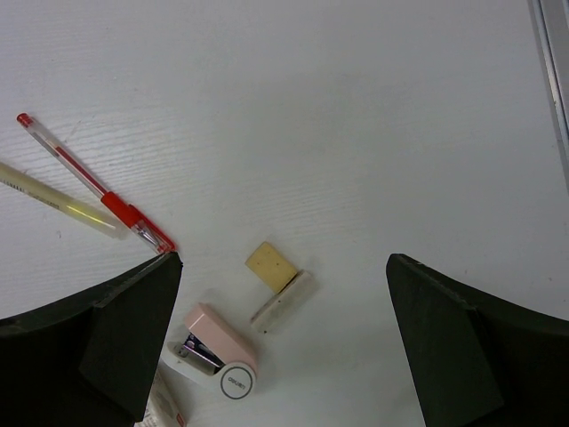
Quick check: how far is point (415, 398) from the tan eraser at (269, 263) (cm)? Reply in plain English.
Looks like 15.0 centimetres.
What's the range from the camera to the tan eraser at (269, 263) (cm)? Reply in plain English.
24.7 centimetres.
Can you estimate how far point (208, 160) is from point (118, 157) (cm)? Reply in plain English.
Roughly 6.5 centimetres in a straight line.
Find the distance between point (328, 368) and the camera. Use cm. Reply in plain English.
It's roughly 25.6 centimetres from the lens.
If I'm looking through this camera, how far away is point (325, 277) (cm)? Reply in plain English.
Estimated at 26.0 centimetres.
